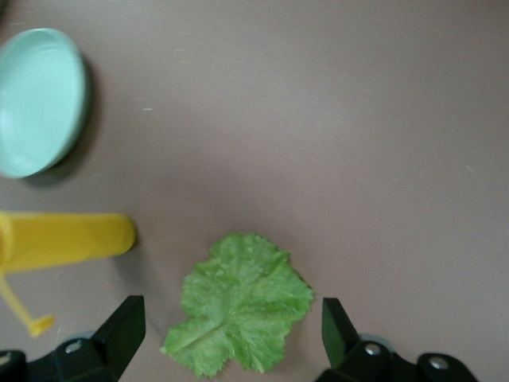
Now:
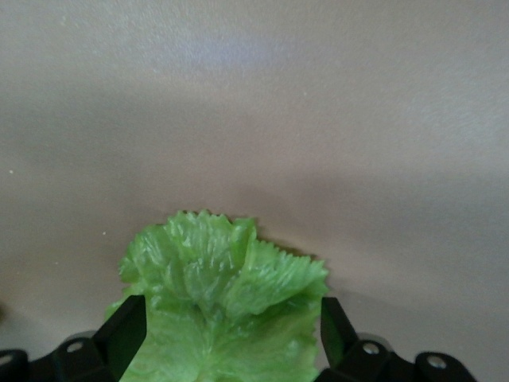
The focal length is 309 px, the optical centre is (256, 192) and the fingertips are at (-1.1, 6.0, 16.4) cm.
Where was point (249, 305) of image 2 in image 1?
[266, 292]
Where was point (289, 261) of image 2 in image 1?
[296, 279]
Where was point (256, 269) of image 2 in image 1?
[278, 274]
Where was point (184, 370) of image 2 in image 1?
[217, 313]
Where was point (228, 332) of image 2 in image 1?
[248, 305]
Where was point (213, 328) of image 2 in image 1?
[241, 299]
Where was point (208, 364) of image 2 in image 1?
[229, 320]
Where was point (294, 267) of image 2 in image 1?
[297, 284]
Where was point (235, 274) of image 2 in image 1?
[266, 277]
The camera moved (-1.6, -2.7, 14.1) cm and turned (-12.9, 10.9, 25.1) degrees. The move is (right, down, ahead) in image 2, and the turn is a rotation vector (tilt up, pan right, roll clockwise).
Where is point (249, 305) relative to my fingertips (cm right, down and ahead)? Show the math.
Same point in image 1: (266, 292)
Lens distortion: small
Corrected for the turn = (266, 292) rotated by (12.9, -10.9, -25.1) degrees = (235, 221)
Disparity in y = 221 - 305 = -84 px
Pixels from centre = 221 - 192 = 29 px
Depth = (focal length * move down - pixels from centre * move ahead) / disparity = (309 * (-2.7) - 29 * 14.1) / (-84) = (-834.3 - 408.9) / (-84) = -1243.2 / (-84) = 14.8 cm
Right of the camera = (x - centre x) * depth / focal length = (249 - 256) * 14.8 / 309 = -0.3 cm
Down from the camera = (y - centre y) * depth / focal length = (305 - 192) * 14.8 / 309 = 5.4 cm
From the fingertips = (right, down, depth) - fingertips = (-0.3, 5.4, 14.8) - (-1.1, 6.0, 16.4) = (0.8, -0.6, -1.6) cm
If I closed now, would that point be between the fingertips? yes
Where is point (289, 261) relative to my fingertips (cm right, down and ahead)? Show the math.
Same point in image 1: (296, 279)
Lens distortion: small
Corrected for the turn = (296, 279) rotated by (12.9, -10.9, -25.1) degrees = (255, 197)
Disparity in y = 197 - 261 = -64 px
Pixels from centre = 197 - 192 = 5 px
Depth = (focal length * move down - pixels from centre * move ahead) / disparity = (309 * (-2.7) - 5 * 14.1) / (-64) = (-834.3 - 70.5) / (-64) = -904.8 / (-64) = 14.1 cm
Right of the camera = (x - centre x) * depth / focal length = (289 - 256) * 14.1 / 309 = 1.5 cm
Down from the camera = (y - centre y) * depth / focal length = (261 - 192) * 14.1 / 309 = 3.1 cm
From the fingertips = (right, down, depth) - fingertips = (1.5, 3.1, 14.1) - (-1.1, 6.0, 16.4) = (2.6, -2.9, -2.3) cm
If I closed now, would that point be between the fingertips? no
